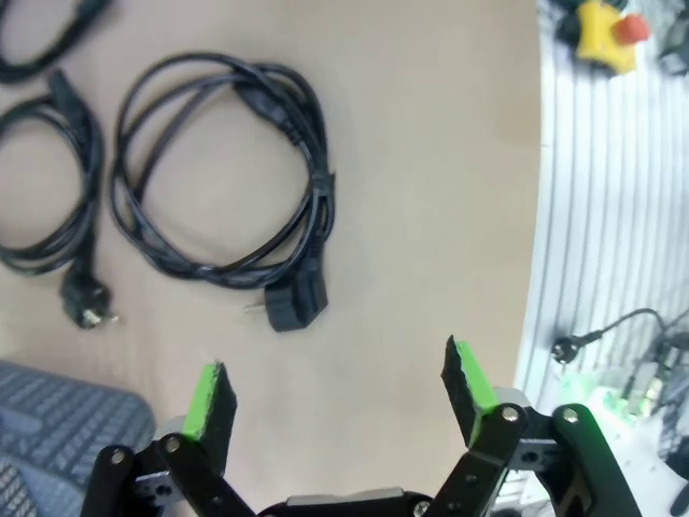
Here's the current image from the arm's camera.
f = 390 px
which one is more distant point 36,289 or point 617,271
Answer:
point 617,271
which one is more distant point 360,483 or point 548,22
Answer:
point 548,22
which one is more distant point 383,162 or point 626,133
Answer:
point 626,133
Estimate the distance that separates point 548,22 and point 36,289. Give it in centimeters. Digits only.
Answer:
61.6
